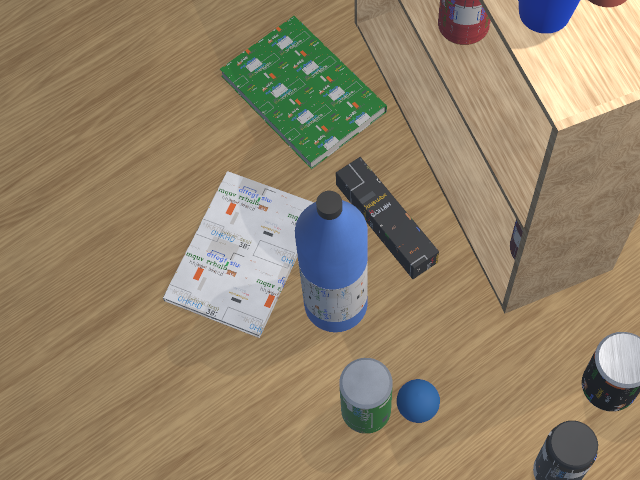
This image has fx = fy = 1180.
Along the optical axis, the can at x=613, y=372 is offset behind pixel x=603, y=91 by 0.28m.
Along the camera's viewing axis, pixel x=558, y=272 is 1.55m out.
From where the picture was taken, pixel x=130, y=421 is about 1.57m away.
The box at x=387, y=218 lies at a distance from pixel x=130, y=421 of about 0.45m.
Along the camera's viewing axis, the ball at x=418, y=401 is 1.51m out.
